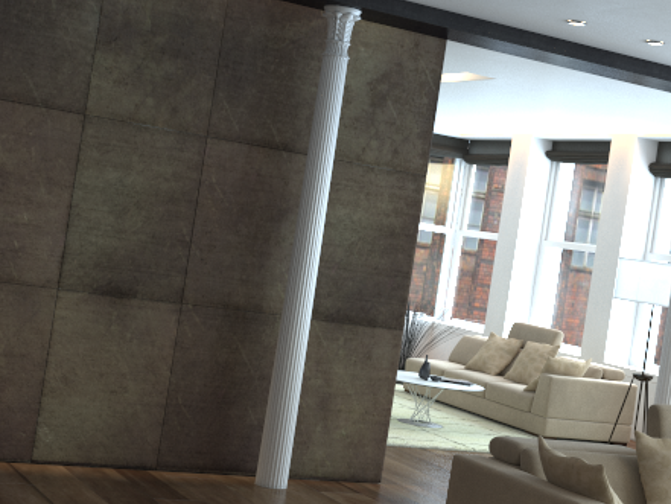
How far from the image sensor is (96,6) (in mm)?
7661

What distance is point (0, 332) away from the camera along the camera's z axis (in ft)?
24.8

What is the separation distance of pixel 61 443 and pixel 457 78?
5235 millimetres

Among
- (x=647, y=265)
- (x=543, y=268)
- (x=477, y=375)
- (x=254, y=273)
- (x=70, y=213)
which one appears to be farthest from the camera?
(x=543, y=268)

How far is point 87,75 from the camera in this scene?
25.2ft

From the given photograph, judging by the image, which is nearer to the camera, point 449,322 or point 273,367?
point 273,367

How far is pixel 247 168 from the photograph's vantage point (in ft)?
26.8

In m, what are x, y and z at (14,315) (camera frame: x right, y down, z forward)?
(-1.80, 0.36, 7.59)

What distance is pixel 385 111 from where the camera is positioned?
28.1 ft

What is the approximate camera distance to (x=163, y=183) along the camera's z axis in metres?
7.92

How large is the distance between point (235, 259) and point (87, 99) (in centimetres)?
131

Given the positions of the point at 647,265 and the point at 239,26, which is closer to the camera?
the point at 239,26

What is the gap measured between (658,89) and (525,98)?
101 inches

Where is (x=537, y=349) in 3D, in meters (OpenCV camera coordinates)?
(1.97, 0.95, 13.19)

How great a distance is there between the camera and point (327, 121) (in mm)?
8040

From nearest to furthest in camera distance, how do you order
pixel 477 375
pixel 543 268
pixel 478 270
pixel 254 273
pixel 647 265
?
pixel 254 273 < pixel 647 265 < pixel 477 375 < pixel 543 268 < pixel 478 270

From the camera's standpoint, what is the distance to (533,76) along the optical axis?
10.5 metres

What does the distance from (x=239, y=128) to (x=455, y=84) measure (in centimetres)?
401

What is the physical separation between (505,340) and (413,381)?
2.50m

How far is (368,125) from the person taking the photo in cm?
851

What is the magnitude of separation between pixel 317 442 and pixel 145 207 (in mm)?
1868

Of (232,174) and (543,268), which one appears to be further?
(543,268)

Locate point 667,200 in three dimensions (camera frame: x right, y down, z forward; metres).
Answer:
(3.39, -0.53, 13.77)
